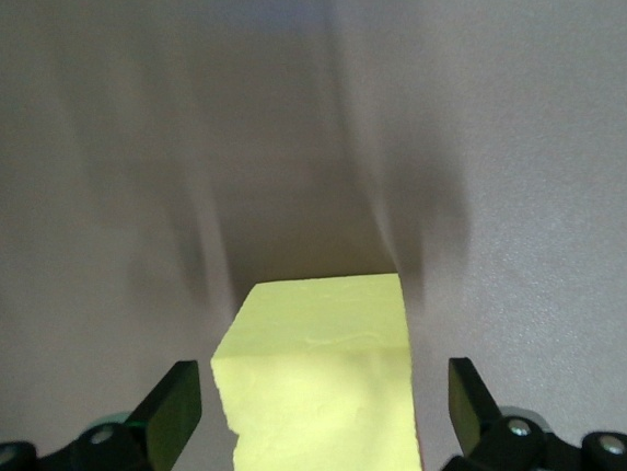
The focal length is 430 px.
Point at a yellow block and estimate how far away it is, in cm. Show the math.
Pixel: (312, 358)
Endpoints: (217, 385), (410, 371)
Apparent size = √((410 - 217)² + (385 - 371)²) = 194 px
Physical size ≈ 5.9 cm
Distance from the camera = focal length · physical size / apparent size = 430 · 5.9 / 194 = 13.1 cm
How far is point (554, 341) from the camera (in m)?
0.179
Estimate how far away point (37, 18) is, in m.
0.175
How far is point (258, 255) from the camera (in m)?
0.186
